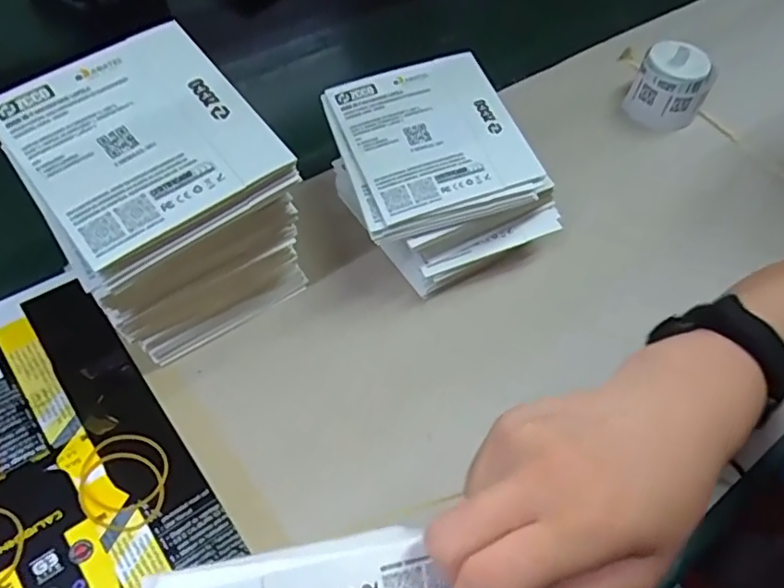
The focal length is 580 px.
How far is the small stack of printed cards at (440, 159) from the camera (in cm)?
41.3
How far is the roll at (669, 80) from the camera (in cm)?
51.3
